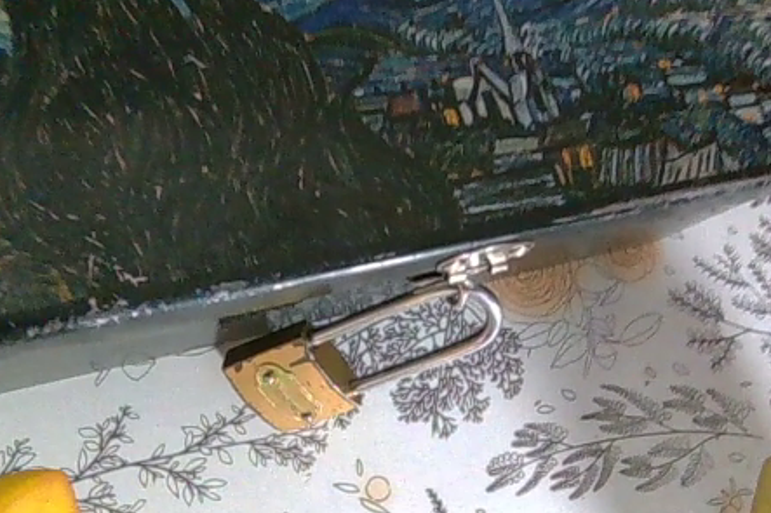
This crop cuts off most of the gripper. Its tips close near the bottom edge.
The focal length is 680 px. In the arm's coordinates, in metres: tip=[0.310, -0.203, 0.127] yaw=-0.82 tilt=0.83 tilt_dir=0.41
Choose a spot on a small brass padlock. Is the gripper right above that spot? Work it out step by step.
Small brass padlock: pixel (296, 379)
Where the gripper would land: (284, 485)
Offset right in the image ≈ -0.002 m
Offset up in the image ≈ 0.027 m
Image right, in the arm's axes = (cos(yaw), sin(yaw)) = (cos(-0.82), sin(-0.82)) = (0.682, -0.731)
Image up, in the arm's axes = (-sin(yaw), cos(yaw)) = (0.731, 0.682)
Move = offset right × image right + offset up × image up = -0.002 × (0.682, -0.731) + 0.027 × (0.731, 0.682) = (0.018, 0.020) m
Target = tip + move = (0.310, -0.203) + (0.018, 0.020) = (0.328, -0.183) m
Length of the move = √(0.018² + 0.020²) = 0.027 m
Lined up (within 0.02 m)? 0.027 ≥ 0.02, so no
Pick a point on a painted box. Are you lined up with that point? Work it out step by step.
Painted box: pixel (180, 79)
Where the gripper would land: (284, 485)
Offset right in the image ≈ -0.037 m
Offset up in the image ≈ 0.074 m
Image right, in the arm's axes = (cos(yaw), sin(yaw)) = (cos(-0.82), sin(-0.82)) = (0.682, -0.731)
Image up, in the arm's axes = (-sin(yaw), cos(yaw)) = (0.731, 0.682)
Move = offset right × image right + offset up × image up = -0.037 × (0.682, -0.731) + 0.074 × (0.731, 0.682) = (0.029, 0.078) m
Target = tip + move = (0.310, -0.203) + (0.029, 0.078) = (0.339, -0.125) m
Length of the move = √(0.029² + 0.078²) = 0.083 m
Lined up (within 0.02 m)? 0.083 ≥ 0.02, so no
